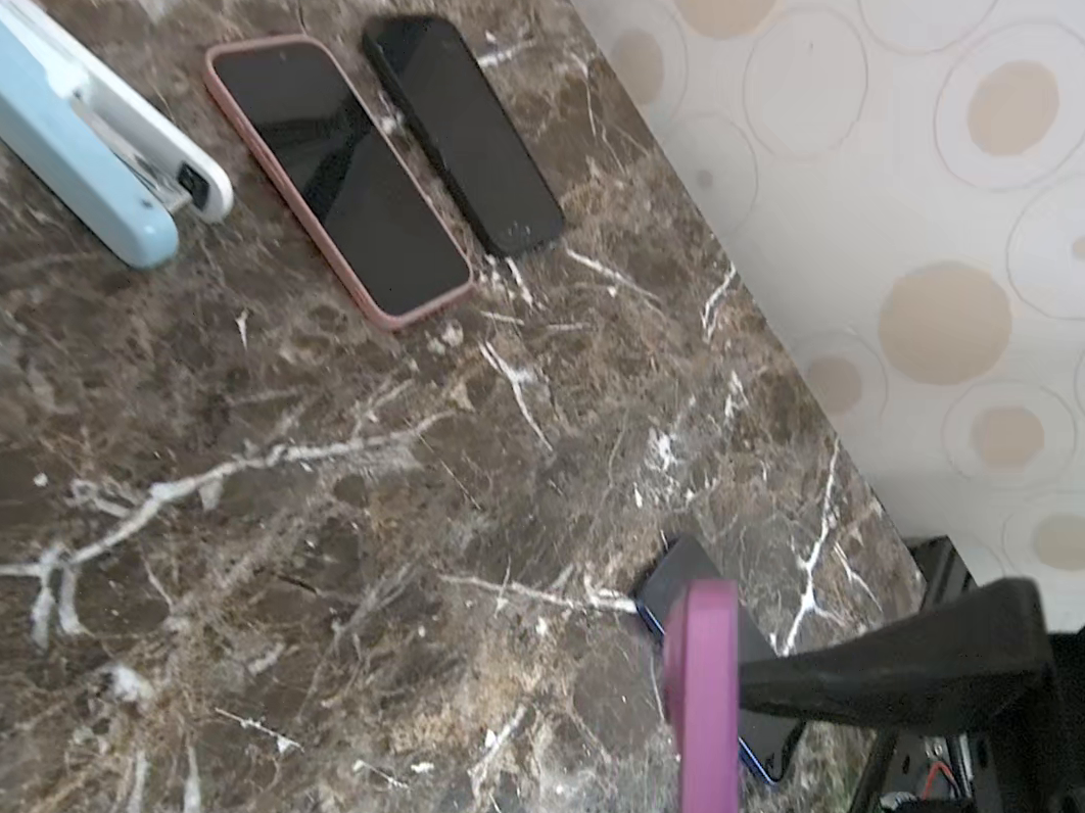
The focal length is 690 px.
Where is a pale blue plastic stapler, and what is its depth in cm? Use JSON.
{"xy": [91, 137], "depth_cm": 26.8}
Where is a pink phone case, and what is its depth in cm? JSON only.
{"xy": [384, 320], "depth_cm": 35.6}
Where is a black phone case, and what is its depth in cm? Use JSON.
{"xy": [548, 231], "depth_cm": 44.8}
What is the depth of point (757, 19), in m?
0.56
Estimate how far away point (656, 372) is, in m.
0.48
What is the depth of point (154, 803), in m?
0.24
